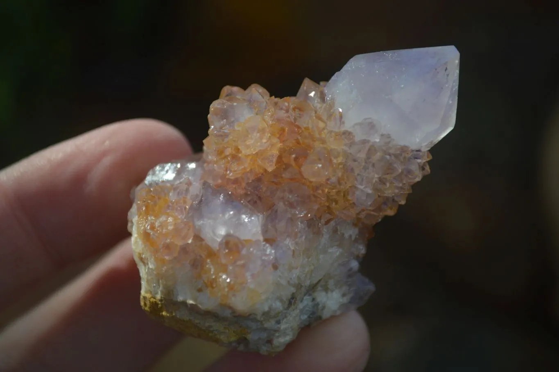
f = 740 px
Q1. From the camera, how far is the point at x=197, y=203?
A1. approximately 10.4 cm

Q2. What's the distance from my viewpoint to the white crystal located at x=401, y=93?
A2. approximately 10.2 cm

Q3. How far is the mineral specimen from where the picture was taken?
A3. approximately 10.3 cm

